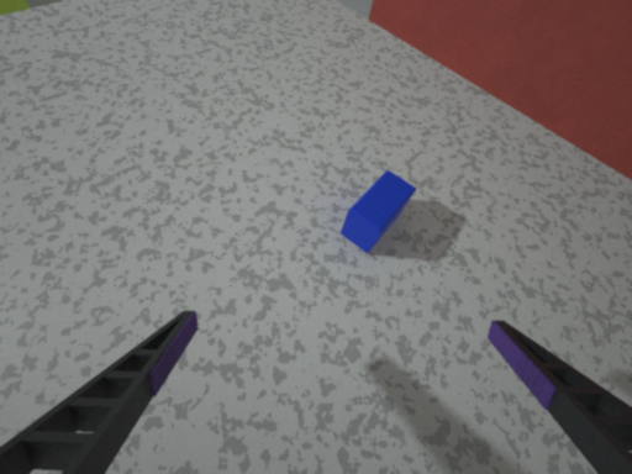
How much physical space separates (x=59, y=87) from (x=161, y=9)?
5.64 inches

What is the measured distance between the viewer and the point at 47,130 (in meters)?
0.215

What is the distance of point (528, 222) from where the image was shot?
220mm

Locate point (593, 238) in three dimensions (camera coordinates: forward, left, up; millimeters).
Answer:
(219, -205, -1)

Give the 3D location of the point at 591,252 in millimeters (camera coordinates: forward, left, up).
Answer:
(212, -198, -11)

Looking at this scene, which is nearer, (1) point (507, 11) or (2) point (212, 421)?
(2) point (212, 421)

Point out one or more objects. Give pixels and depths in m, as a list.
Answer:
- block [377,210]: 0.173 m

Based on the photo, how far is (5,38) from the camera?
0.260 meters

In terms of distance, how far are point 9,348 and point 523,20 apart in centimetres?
70.8

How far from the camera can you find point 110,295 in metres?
0.163

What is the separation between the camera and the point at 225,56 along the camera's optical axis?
28.0 cm

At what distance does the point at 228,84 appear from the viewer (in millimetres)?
261

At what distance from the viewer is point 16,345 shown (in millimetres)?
147

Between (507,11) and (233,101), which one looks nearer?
(233,101)

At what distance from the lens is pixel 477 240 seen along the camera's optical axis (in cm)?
20.7

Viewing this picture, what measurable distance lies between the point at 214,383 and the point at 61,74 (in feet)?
0.917

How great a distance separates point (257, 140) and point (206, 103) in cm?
5.9

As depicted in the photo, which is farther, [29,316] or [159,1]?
[159,1]
